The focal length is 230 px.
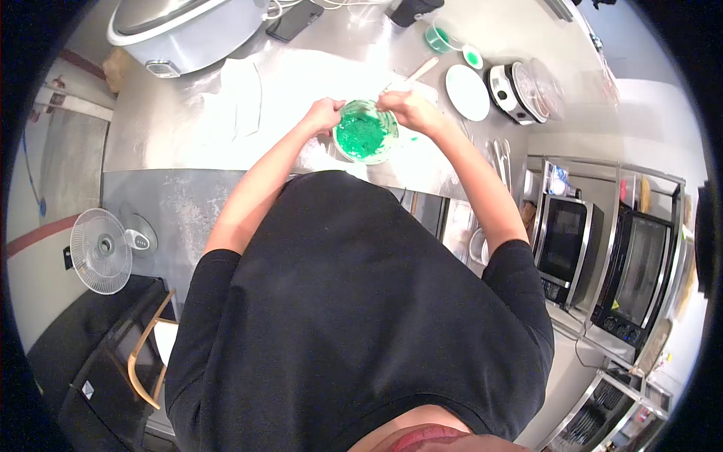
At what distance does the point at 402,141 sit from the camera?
0.570m

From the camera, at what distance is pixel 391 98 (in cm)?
31.4

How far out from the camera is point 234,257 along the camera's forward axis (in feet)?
0.766

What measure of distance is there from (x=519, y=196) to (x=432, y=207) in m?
0.761

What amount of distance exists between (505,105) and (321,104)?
720mm

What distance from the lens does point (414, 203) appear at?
45.72 inches

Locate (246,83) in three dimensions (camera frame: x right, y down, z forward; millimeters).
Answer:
(-266, -363, 393)

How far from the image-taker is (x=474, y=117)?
2.025ft

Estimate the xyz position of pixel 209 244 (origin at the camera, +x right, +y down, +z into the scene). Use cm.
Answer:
(-19.2, 0.4, 24.7)

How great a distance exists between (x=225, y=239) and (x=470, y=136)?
0.740 metres

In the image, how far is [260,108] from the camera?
1.423 ft

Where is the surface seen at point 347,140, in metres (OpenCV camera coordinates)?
(-0.033, -0.235, 0.508)

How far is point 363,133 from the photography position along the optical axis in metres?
0.512

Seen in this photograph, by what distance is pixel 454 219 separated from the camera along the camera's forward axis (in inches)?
52.22

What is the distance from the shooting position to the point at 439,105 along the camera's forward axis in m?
0.596
